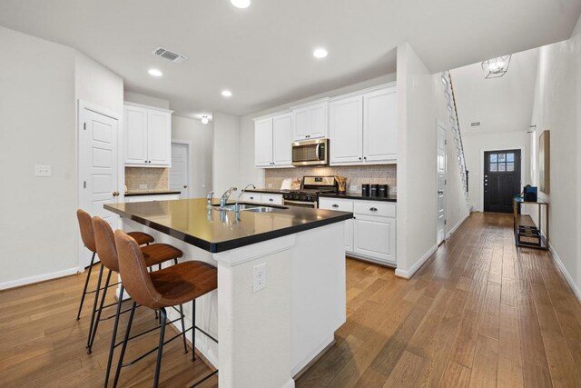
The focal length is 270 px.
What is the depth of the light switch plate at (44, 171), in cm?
299.2
